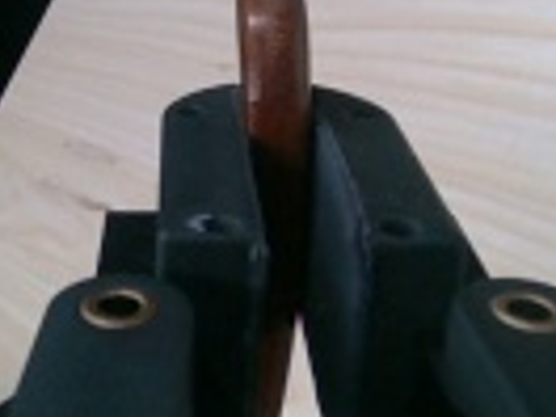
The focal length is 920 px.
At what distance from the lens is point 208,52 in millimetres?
418

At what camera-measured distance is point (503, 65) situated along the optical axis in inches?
11.54

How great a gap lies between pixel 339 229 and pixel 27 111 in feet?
1.578

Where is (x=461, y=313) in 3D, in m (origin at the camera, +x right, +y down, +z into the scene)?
(0.013, 0.008, 0.072)

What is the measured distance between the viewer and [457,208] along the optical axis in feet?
0.936

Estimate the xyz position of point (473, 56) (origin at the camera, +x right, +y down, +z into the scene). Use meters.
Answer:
(0.063, -0.050, 0.302)

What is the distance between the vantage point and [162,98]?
1.416ft

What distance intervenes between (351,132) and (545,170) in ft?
0.615

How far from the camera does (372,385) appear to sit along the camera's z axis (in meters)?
0.079

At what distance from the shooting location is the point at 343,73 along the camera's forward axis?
345 millimetres

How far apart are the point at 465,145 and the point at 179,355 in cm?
23.8

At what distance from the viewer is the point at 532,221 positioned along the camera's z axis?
0.871 ft

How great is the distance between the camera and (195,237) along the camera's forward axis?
0.075 metres

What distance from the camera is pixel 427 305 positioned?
0.250 feet

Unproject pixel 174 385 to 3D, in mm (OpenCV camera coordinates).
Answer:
(-7, 12, 62)

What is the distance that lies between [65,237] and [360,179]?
0.378 metres
